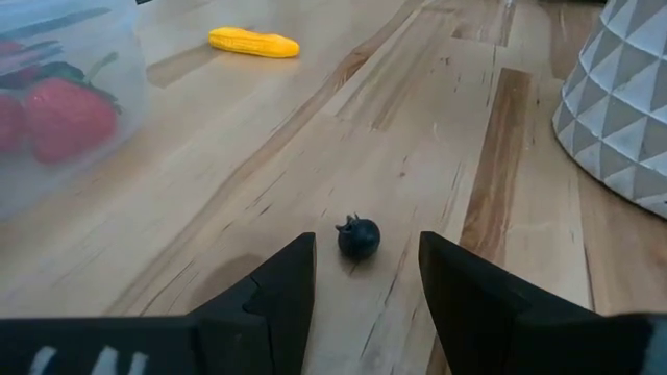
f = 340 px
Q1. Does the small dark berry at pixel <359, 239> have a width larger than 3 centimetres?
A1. no

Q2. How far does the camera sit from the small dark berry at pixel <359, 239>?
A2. about 11.4 centimetres

